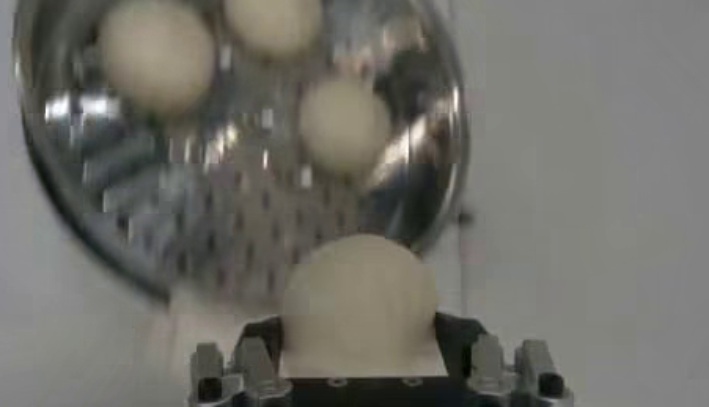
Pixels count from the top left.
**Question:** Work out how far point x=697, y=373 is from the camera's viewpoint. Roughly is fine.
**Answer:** 75 centimeters

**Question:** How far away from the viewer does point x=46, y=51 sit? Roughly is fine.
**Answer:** 31 centimeters

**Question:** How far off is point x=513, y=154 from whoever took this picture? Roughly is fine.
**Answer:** 67 centimeters

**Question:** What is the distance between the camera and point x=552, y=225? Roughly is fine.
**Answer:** 69 centimeters

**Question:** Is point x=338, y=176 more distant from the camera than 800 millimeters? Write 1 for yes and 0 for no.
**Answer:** 0

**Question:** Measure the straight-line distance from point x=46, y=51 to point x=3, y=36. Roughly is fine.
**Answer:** 20 centimeters

